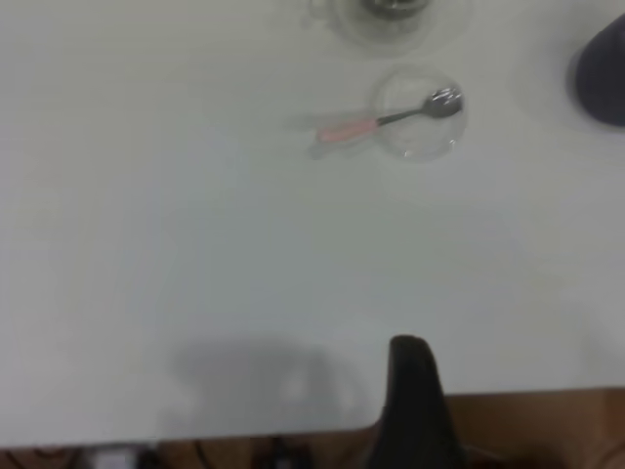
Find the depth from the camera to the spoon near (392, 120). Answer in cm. 54.5 centimetres
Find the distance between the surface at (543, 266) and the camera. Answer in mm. 535 millimetres
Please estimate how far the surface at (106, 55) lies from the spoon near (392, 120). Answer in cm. 26.4 centimetres
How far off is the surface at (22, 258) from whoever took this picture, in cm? 51.2 centimetres
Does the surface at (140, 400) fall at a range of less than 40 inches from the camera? Yes
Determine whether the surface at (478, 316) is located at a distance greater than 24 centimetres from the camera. Yes
